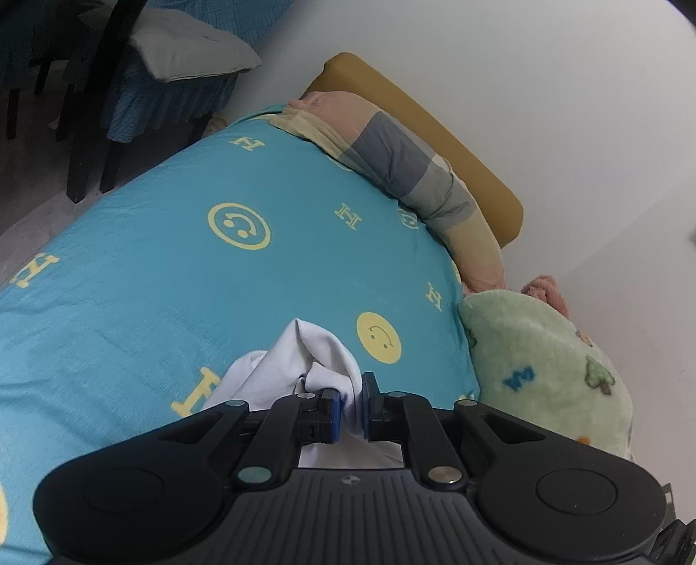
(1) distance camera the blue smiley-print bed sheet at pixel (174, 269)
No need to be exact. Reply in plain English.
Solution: Somewhere near 0.25 m.
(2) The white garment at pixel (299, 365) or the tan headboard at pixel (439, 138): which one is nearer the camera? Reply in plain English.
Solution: The white garment is in front.
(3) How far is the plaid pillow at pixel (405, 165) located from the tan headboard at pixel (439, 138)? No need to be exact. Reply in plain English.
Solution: It's about 0.34 m.
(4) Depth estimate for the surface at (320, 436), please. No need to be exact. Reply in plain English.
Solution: Its depth is about 0.10 m.
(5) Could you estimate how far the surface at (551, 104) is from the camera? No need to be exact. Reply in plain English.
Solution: About 0.79 m from the camera.
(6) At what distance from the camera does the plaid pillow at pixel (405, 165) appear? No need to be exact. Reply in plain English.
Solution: Roughly 0.64 m.
